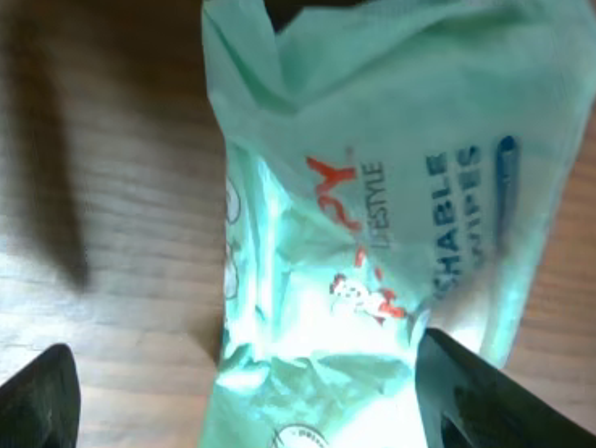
Give me the side offset to the packet, measured from the fingertips. (Unit: centimetres) Round it. right 3
wrist view, how much up or down to line the jaws with the packet in centimetres? Round it. up 5
For this image, determine the depth of the packet. (Unit: centimetres) Round it. Just the number. 9
